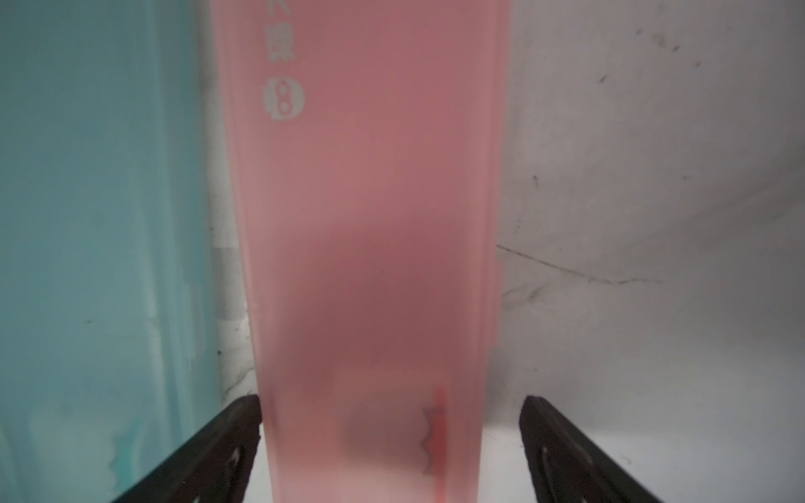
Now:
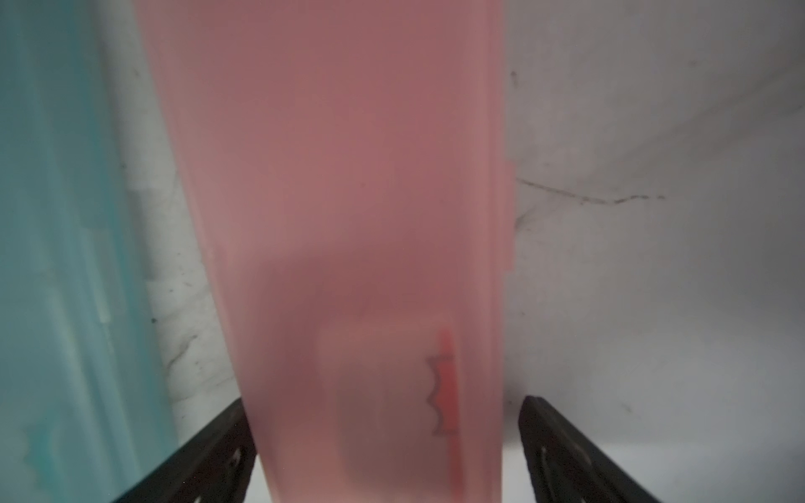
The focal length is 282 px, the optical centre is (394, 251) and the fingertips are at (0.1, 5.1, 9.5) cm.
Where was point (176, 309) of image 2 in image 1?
[238, 344]
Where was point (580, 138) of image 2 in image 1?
[588, 230]
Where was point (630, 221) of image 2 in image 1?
[631, 298]
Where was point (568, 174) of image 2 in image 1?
[578, 258]
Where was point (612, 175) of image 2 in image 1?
[615, 260]
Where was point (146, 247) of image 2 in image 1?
[221, 293]
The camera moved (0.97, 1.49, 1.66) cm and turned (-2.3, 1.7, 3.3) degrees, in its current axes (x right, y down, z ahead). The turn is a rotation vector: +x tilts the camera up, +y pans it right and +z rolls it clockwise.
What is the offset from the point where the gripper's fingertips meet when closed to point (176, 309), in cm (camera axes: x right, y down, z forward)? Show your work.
In image 1: (238, 344)
Lens distortion: small
With the camera's turn undone = (238, 344) rotated by (2.3, -1.7, -3.3) degrees = (234, 342)
Disparity in x = 234 − 176 = 58 px
Pixels from centre = 234 − 394 = -160 px
Depth = (focal length × move right − pixels from centre × move ahead) / disparity = (282 × 0.97 − (-160) × 1.66) / 58 = (273.54 − (-265.6)) / 58 = 539.14 / 58 = 9.3 cm
Right of the camera = (x − centre x) × depth / focal length = (176 − 394) × 9.3 / 282 = -7.2 cm
Down from the camera = (y − centre y) × depth / focal length = (309 − 251) × 9.3 / 282 = 1.9 cm
From the fingertips = (right, down, depth) − fingertips = (-7.2, 1.9, 9.3) − (0.1, 5.1, 9.5) = (-7.3, -3.2, -0.2) cm
Between the fingers? no
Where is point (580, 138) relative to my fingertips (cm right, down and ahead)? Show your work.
In image 1: (588, 230)
Lens distortion: small, but non-square pixels can throw off triangulation
Depth ≈ 7.7 cm
Right of the camera ≈ 5.1 cm
Down from the camera ≈ -2.9 cm
From the fingertips = (right, down, depth) − fingertips = (5.1, -2.9, 7.7) − (0.1, 5.1, 9.5) = (5.0, -8.0, -1.8) cm
Between the fingers? no
